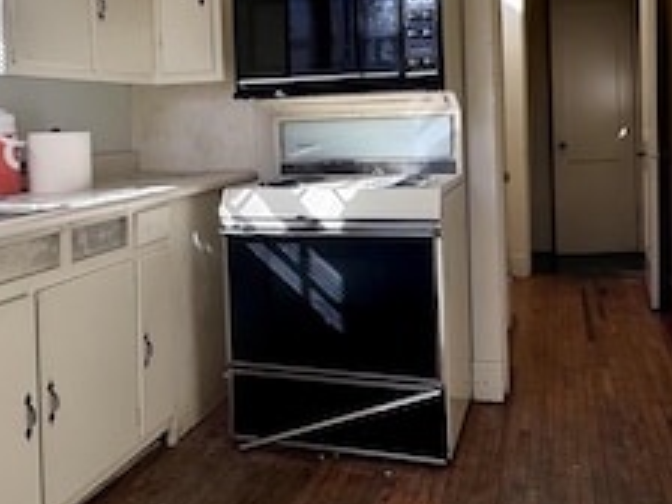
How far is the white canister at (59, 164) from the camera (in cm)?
274.4
